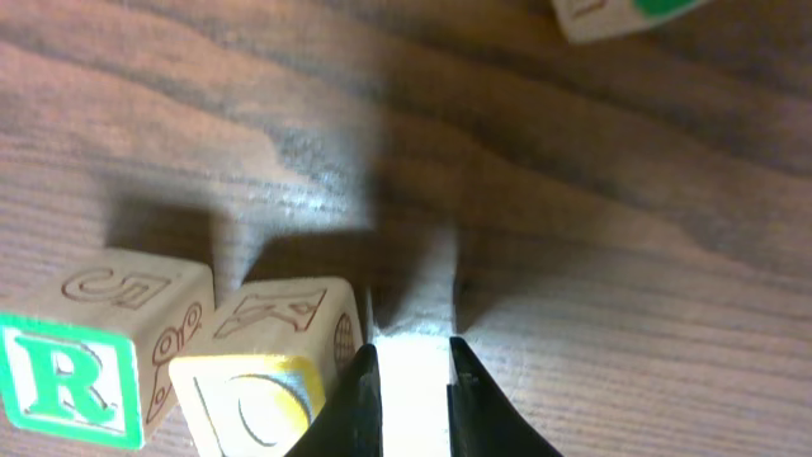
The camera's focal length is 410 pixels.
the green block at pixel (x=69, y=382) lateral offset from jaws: Left: 6.6 cm.
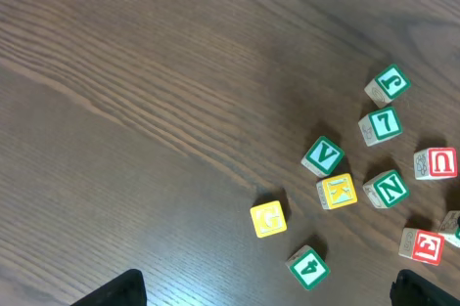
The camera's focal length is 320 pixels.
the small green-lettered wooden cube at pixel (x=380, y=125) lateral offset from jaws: Right: 11.7 cm.
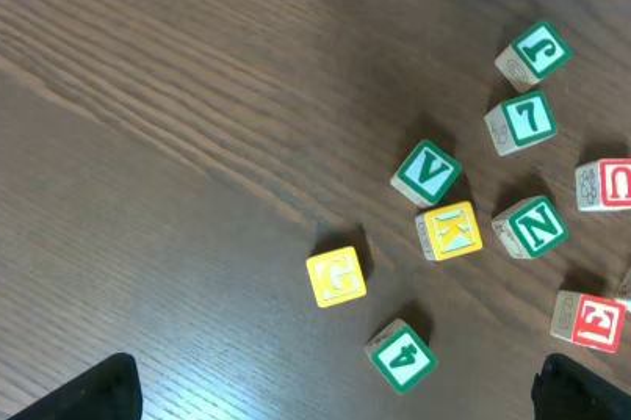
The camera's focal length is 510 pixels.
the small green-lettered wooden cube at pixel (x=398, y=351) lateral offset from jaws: Right: 3.8 cm.
